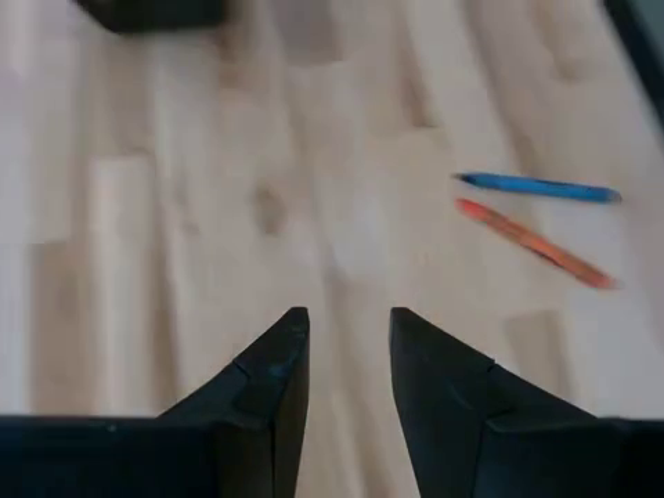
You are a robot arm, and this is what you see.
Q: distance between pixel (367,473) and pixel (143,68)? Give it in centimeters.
29.5cm
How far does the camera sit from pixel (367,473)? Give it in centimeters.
23.2cm
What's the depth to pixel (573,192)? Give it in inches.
10.7in
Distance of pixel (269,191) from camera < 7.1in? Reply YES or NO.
NO
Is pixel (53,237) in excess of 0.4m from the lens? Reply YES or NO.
NO
